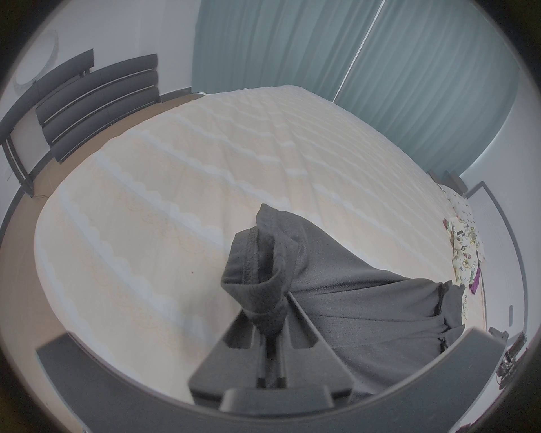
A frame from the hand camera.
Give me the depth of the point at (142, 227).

Approximately 11.6 cm

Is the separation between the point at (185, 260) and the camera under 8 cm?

No

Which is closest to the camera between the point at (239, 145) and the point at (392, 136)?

The point at (239, 145)

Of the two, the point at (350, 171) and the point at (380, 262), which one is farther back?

The point at (350, 171)

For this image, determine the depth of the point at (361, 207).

Approximately 23.0 cm

